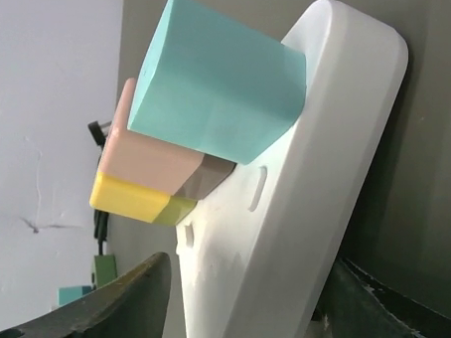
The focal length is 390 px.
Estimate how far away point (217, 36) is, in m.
0.105
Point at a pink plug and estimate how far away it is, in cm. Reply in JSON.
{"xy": [153, 164], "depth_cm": 15.5}
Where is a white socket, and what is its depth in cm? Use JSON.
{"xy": [287, 214], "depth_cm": 11.7}
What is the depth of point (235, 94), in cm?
10.5
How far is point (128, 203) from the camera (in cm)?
18.1
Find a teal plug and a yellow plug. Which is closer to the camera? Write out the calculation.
Teal plug: at (218, 89), depth ≈ 10.3 cm
Yellow plug: at (133, 199), depth ≈ 17.8 cm
Depths: 10.3 < 17.8
Answer: teal plug
